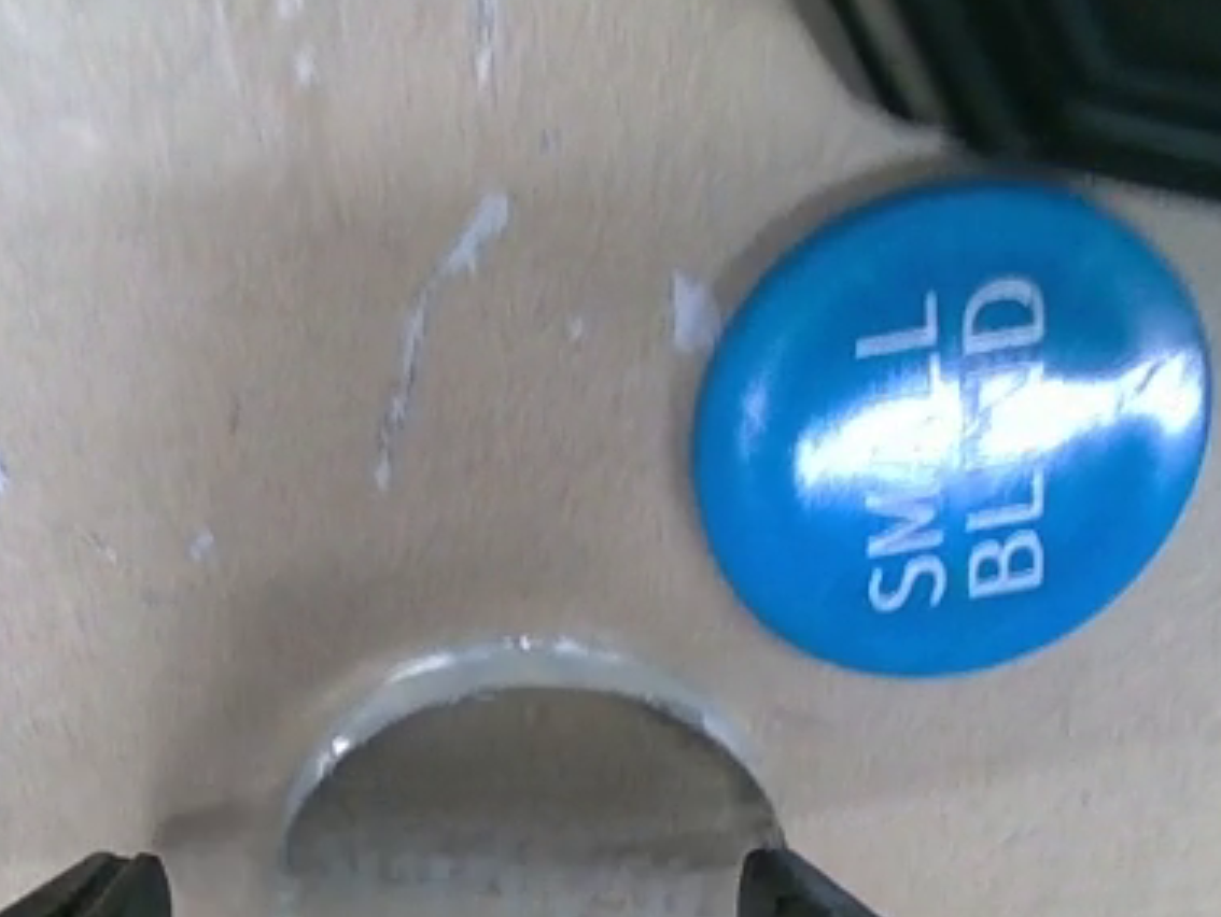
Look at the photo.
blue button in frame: Y
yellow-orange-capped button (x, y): Not visible
